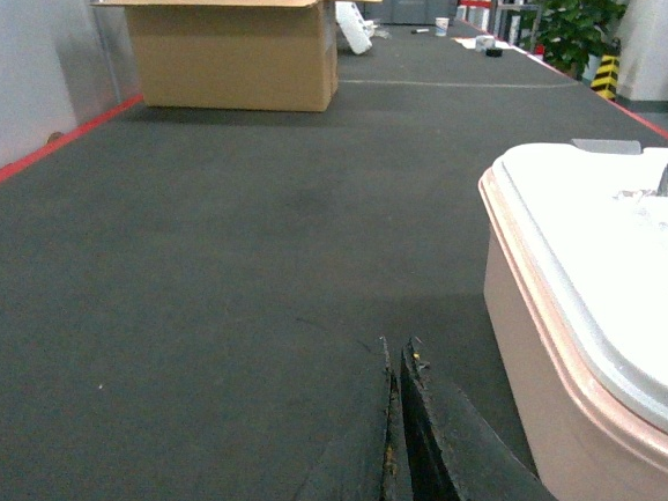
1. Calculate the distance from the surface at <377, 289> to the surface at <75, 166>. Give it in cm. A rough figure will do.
About 65 centimeters apart.
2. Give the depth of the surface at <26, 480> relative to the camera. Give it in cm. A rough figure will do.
Its depth is about 34 centimeters.
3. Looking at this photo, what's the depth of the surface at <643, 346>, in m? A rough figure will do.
0.21 meters from the camera.
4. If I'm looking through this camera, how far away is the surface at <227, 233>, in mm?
Looks like 641 millimeters.
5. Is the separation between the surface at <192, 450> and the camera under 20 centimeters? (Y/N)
N.
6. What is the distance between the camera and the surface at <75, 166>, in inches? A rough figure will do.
Somewhere near 34 inches.
